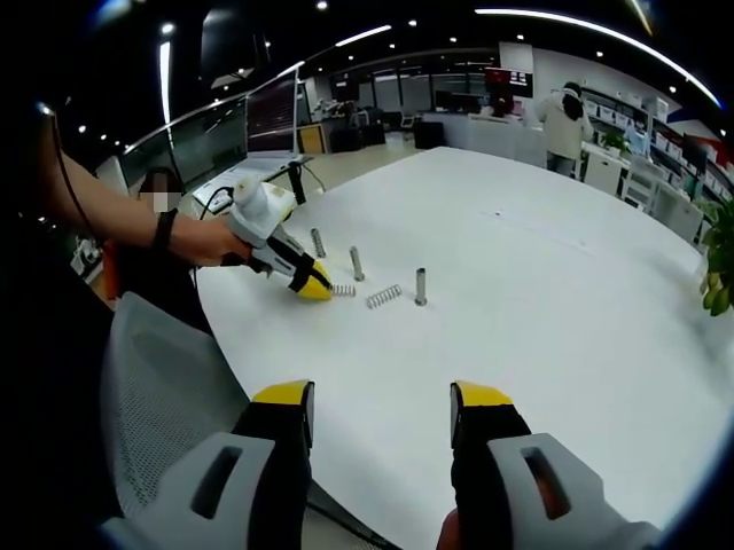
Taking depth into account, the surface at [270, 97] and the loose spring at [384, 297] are 63 cm apart.
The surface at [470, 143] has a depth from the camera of 106 cm.
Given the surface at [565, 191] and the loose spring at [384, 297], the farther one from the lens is the surface at [565, 191].
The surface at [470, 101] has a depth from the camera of 374 cm.
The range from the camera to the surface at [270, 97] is 48 cm.
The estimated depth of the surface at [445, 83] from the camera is 370 cm.
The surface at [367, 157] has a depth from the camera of 394 cm.
